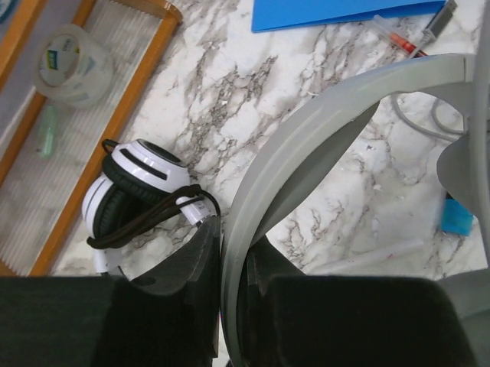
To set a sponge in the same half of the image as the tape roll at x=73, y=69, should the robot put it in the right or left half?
left

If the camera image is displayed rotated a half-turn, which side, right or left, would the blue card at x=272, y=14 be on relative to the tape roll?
left

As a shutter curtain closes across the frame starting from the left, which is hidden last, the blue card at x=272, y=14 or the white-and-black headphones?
the blue card

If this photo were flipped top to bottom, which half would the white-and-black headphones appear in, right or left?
left

